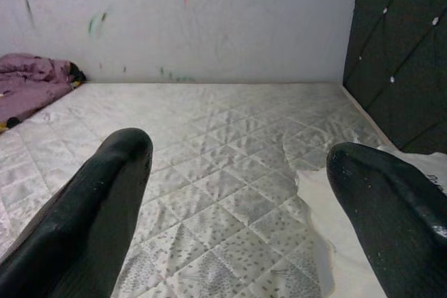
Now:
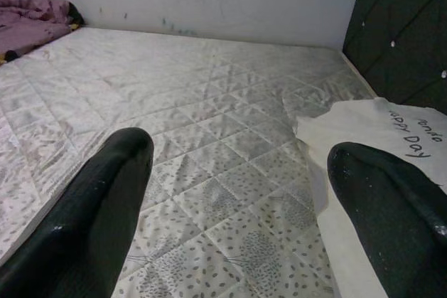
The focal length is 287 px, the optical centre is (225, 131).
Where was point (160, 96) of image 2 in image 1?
[157, 154]
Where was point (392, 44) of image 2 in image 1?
[392, 80]
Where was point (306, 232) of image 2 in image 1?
out of view
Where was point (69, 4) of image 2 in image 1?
[70, 64]
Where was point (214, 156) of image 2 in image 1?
[212, 222]
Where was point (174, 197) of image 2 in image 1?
[167, 279]
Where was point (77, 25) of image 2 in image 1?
[79, 83]
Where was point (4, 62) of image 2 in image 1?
[6, 130]
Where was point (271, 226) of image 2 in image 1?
out of view
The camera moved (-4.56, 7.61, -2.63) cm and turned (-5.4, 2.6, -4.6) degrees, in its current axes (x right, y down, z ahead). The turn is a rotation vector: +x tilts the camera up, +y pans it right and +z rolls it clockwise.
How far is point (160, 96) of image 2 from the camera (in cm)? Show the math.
In image 1: (157, 154)
Lens distortion: small
Without the rotation = (157, 154) rotated by (5.4, -2.6, 4.6) degrees = (143, 121)
Parallax in y = 121 - 96 = 25 px
Pixels from centre = 121 - 131 = -10 px
Depth = (focal length × move down - pixels from centre × move ahead) / parallax = (287 × 7.61 - (-10) × (-2.63)) / 25 = (2184.07 - 26.3) / 25 = 2157.77 / 25 = 86.3 cm
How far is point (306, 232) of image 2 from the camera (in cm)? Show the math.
In image 1: out of view, so can't triangulate
Depth ≈ 50.0 cm
